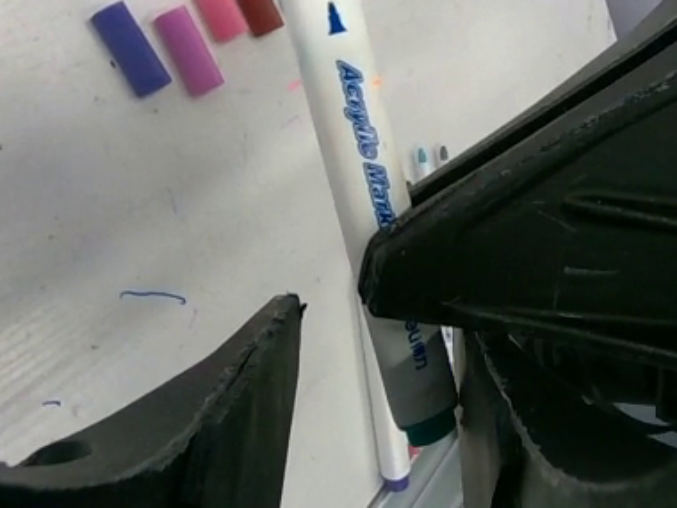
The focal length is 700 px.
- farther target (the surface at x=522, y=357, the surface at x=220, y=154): The surface at x=220, y=154
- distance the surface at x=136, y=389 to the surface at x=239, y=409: 158 mm
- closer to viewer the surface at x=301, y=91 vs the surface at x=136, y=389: The surface at x=136, y=389
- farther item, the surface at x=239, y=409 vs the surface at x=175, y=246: The surface at x=175, y=246
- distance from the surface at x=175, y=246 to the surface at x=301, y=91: 87 mm
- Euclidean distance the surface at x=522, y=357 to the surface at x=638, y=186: 33 mm
